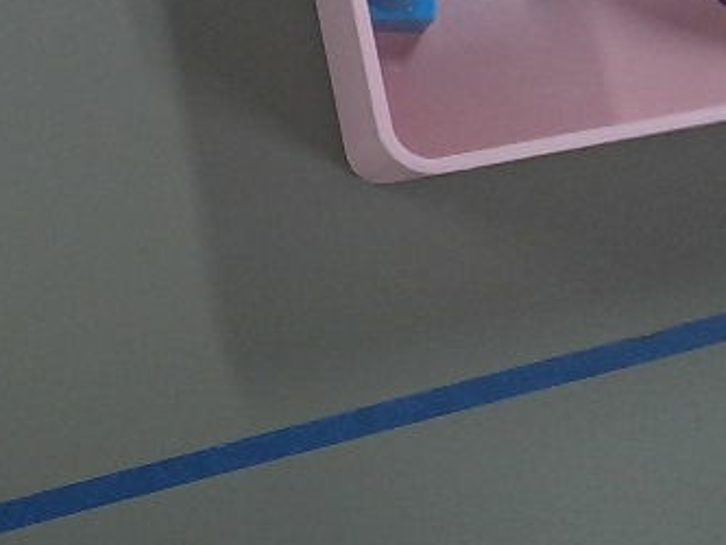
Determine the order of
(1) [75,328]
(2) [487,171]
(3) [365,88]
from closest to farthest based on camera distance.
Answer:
(3) [365,88], (1) [75,328], (2) [487,171]

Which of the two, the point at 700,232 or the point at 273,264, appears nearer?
the point at 273,264

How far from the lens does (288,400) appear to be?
1.184ft

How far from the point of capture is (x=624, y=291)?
385mm

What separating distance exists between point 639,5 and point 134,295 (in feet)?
0.71

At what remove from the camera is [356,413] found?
1.195ft

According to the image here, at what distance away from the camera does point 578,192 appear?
38.3cm

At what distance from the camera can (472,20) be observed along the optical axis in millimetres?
379

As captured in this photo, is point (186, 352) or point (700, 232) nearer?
point (186, 352)

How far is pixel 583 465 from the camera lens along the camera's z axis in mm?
379

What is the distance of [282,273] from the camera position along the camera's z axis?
14.28 inches

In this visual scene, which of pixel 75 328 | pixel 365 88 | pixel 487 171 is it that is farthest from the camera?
pixel 487 171

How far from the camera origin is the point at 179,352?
1.164ft

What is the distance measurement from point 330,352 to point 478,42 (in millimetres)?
127

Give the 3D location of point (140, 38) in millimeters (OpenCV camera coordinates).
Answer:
(-80, -85, 357)

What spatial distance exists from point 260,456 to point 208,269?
6.8 centimetres

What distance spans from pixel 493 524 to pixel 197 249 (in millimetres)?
143

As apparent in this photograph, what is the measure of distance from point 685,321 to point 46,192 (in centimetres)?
23.7

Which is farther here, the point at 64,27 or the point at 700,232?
the point at 700,232

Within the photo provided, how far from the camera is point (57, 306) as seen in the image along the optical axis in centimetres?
34.8

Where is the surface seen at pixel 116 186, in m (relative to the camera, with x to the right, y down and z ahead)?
(-0.088, -0.031, 0.354)

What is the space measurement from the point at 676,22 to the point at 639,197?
0.225 ft

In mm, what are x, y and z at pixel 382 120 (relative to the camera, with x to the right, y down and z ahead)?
(5, -41, 272)
